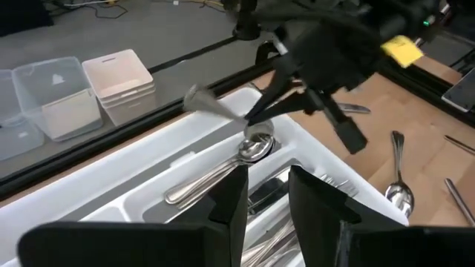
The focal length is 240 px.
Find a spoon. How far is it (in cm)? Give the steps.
Location: (253, 151)
Edges: (167, 203), (272, 137)
Apparent span = √((272 − 167)² + (203 − 137)²) = 124 px
Real span ≈ 17.6 cm
Distance from the camera = focal length × real span / apparent span = 240 × 17.6 / 124 = 34.1 cm
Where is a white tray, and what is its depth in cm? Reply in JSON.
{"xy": [22, 216], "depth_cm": 27.5}
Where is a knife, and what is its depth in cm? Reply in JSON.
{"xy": [358, 107], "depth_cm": 48.4}
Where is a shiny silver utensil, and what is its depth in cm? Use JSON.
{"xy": [453, 189], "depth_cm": 37.9}
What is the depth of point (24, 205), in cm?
27.2
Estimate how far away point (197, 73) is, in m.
1.885
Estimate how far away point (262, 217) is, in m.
0.306
